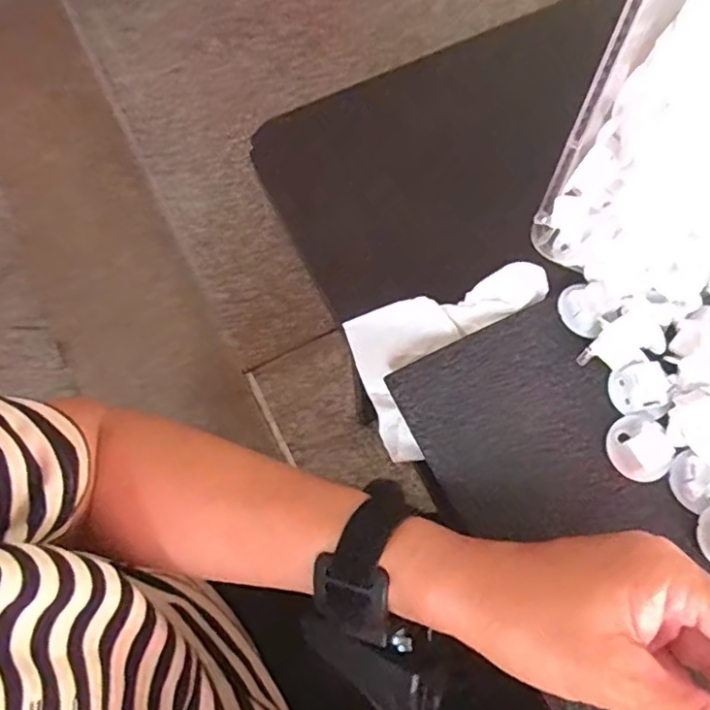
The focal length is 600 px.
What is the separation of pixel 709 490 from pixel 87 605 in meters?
0.286

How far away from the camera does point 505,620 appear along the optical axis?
0.229 m

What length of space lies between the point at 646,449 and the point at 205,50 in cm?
143.4

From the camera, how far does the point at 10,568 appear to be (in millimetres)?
216

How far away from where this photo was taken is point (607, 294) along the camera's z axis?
1.042ft

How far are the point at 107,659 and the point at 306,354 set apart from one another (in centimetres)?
89.6

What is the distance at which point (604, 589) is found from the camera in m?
0.225

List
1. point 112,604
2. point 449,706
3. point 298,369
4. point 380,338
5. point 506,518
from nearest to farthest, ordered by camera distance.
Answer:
point 112,604, point 506,518, point 380,338, point 449,706, point 298,369

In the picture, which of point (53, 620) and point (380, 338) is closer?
point (53, 620)

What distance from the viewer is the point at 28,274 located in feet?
4.019

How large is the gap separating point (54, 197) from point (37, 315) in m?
0.288

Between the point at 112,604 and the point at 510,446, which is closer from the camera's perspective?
the point at 112,604

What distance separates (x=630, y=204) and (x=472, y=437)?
156 millimetres

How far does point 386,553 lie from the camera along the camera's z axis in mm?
253

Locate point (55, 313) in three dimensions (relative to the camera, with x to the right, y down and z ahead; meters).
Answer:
(-0.605, -0.083, 1.203)

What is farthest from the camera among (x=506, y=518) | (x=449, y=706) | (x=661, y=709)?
(x=449, y=706)

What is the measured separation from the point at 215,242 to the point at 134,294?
0.192m

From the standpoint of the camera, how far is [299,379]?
1122 millimetres

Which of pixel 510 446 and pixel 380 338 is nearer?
pixel 510 446

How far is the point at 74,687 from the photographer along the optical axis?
9.28 inches

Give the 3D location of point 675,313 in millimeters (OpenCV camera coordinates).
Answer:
(168, -22, 312)

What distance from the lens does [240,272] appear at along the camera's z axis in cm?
119.2

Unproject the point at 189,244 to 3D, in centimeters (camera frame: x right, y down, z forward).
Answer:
(-33.9, -22.6, 122.1)
